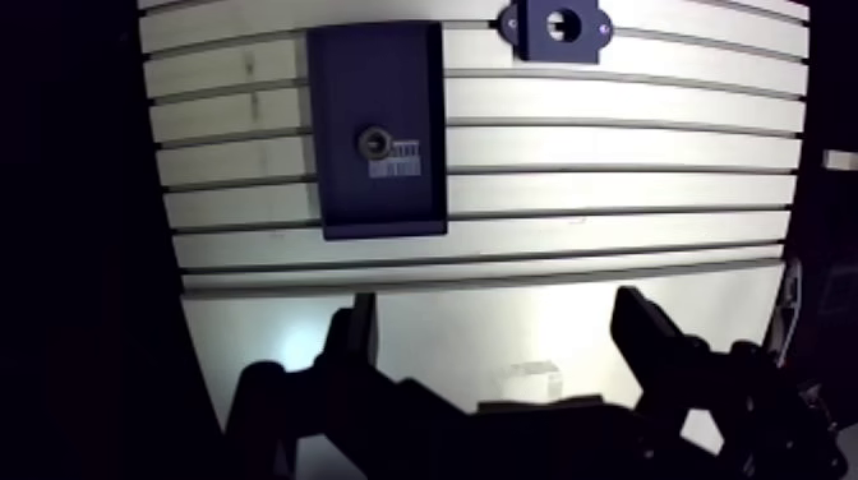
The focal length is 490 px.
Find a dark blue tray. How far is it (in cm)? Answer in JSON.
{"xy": [383, 77], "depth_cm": 45.4}
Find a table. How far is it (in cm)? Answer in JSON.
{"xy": [602, 204], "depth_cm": 51.4}
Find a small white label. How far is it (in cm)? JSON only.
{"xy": [396, 160], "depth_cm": 48.6}
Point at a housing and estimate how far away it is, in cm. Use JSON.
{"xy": [558, 47], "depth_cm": 42.7}
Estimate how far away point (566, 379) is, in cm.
59.5
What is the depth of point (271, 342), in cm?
55.8
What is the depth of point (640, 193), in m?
0.51
